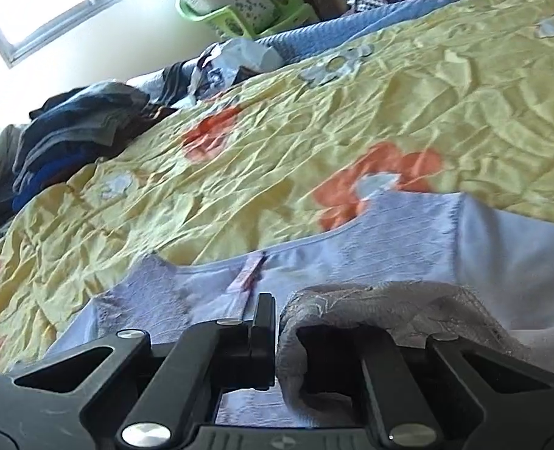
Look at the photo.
Can you tell how far the spot at pixel (436,108) is from the camera? I need it in cm. Return JSON. -> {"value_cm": 34.7}
Tell me which of the spot at pixel (95,205) and the spot at pixel (5,74) is more distant from the lens. Return JSON. -> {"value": "spot at pixel (5,74)"}
I need to know: is the spot at pixel (377,208) nearer the camera than the spot at pixel (45,291) is? Return JSON. -> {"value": true}
What's the distance from my viewpoint to the spot at pixel (210,337)? I need it in cm. Return JSON. -> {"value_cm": 9.1}
Guess how far the spot at pixel (277,136) is from the lens. I need it in cm. Return JSON. -> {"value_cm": 45.1}
